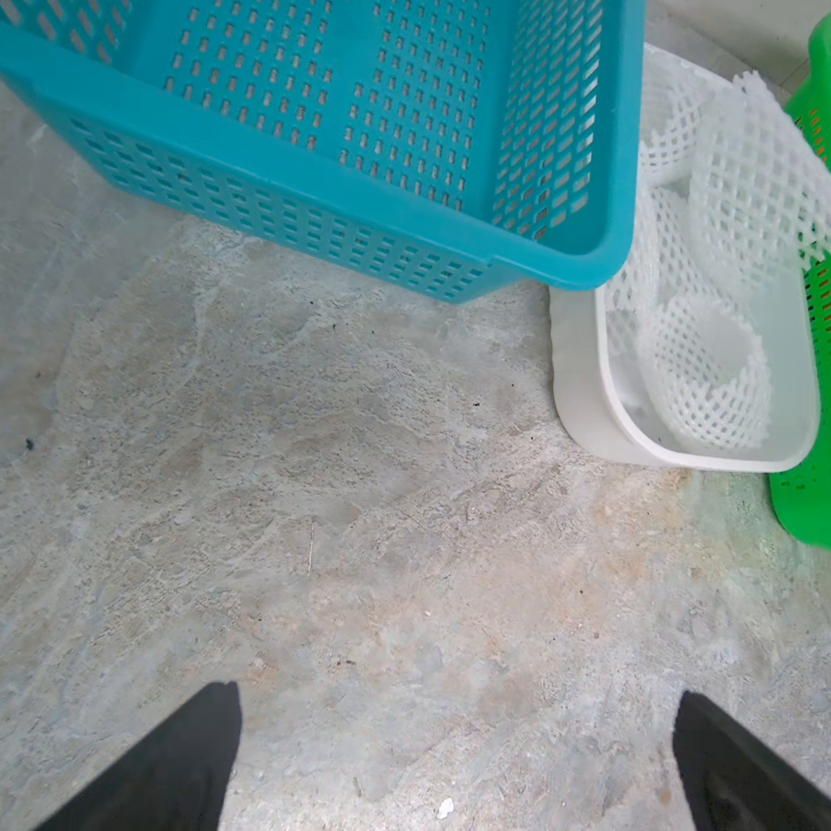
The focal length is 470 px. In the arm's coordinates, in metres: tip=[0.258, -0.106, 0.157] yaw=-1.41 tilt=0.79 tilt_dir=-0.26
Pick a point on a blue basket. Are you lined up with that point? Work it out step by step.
Blue basket: at (400, 130)
Going straight down, the gripper lands at: (349, 615)
Error right in the picture ≈ 0.015 m
Error up in the picture ≈ 0.257 m
Picture right, in the arm's axes = (cos(yaw), sin(yaw)) = (cos(-1.41), sin(-1.41)) = (0.160, -0.987)
Picture up, in the arm's axes = (-sin(yaw), cos(yaw)) = (0.987, 0.160)
Move = error right × picture right + error up × picture up = 0.015 × (0.160, -0.987) + 0.257 × (0.987, 0.160) = (0.256, 0.026) m
Target = tip + move = (0.258, -0.106) + (0.256, 0.026) = (0.514, -0.080) m
Distance to move = √(0.256² + 0.026²) = 0.257 m
Lined up (within 0.02 m)? 0.257 ≥ 0.02, so no
